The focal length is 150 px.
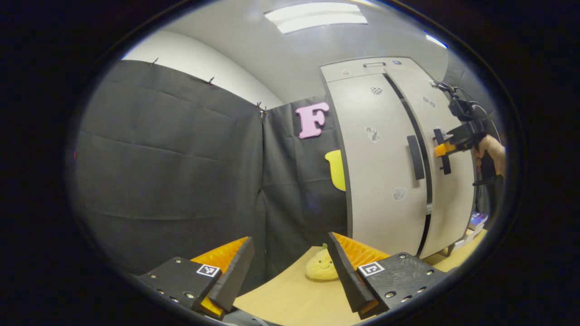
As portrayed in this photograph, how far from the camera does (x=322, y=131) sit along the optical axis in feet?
3.541

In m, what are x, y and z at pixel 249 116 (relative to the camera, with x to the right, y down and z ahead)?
(-0.357, -0.508, 1.228)

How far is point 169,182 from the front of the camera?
1.807ft

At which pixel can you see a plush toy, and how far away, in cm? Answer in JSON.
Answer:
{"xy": [321, 265], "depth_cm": 46.7}

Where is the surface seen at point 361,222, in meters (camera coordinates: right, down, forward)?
(0.236, 0.212, 0.393)

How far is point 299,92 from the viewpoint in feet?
8.598

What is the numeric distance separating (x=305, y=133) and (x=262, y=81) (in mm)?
1879

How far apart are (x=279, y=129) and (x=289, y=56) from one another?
5.045 ft

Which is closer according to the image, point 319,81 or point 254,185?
point 254,185

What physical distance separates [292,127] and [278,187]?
57.9 cm

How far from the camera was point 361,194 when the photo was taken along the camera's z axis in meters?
0.410

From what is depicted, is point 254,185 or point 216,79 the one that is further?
point 216,79

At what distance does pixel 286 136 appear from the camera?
47.15 inches

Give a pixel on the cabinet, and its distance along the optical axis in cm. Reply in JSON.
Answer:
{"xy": [398, 158], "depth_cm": 36.0}

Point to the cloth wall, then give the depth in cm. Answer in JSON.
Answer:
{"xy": [167, 163], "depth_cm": 56.0}

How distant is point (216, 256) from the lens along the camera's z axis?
87 millimetres

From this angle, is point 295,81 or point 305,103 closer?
point 305,103

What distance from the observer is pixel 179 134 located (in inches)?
25.05

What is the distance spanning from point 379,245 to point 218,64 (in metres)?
2.334

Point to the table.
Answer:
(290,299)

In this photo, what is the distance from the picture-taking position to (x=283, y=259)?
101.5cm
